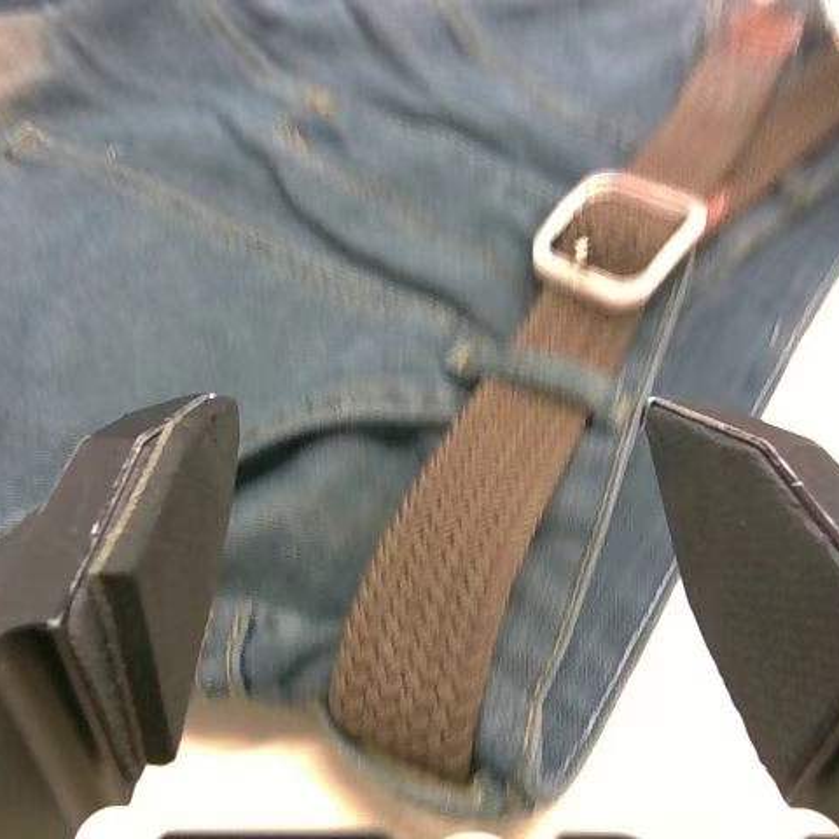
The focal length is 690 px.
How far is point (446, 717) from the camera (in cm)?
15.8
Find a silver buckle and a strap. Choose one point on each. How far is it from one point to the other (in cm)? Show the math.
Silver buckle: at (619, 292), depth ≈ 21.3 cm
Strap: at (413, 659), depth ≈ 16.2 cm
Offset in the image plane ≈ 11.6 cm
Depth offset = 21.3 - 16.2 = 5.1 cm
Straight-line distance = √(offset in the image plane² + depth offset²) = √(11.6² + 5.1²) = 12.7 cm
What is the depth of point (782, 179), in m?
0.246
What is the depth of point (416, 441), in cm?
19.8
